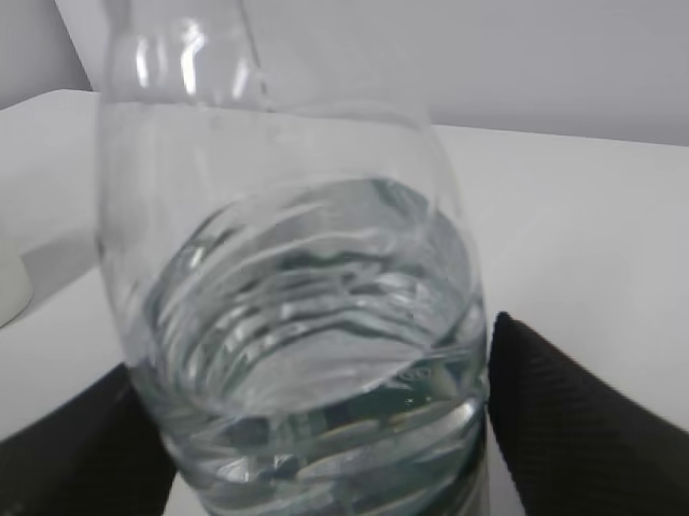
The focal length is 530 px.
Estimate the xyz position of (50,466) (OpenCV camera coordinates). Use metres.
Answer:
(-0.039, 0.030, 0.070)

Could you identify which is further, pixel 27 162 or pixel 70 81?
pixel 70 81

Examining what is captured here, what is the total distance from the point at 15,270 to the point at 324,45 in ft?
0.896

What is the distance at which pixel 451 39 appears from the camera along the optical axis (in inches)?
14.21

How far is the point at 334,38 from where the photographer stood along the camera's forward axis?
41.7cm

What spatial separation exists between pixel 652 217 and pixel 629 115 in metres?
0.097

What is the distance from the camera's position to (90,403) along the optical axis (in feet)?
0.283

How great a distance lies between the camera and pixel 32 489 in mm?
64

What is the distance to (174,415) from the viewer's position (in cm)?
10.6

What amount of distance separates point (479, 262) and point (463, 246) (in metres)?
0.014

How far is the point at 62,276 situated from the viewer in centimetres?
31.2

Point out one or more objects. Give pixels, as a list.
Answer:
- bottle (303, 324)

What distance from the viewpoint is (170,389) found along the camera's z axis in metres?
0.104

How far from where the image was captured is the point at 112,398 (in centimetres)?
8.8

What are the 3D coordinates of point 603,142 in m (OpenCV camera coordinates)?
(0.158, -0.059, 0.327)

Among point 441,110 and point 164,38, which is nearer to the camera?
point 441,110

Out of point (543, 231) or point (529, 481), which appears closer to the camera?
point (529, 481)

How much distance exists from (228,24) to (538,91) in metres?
0.273
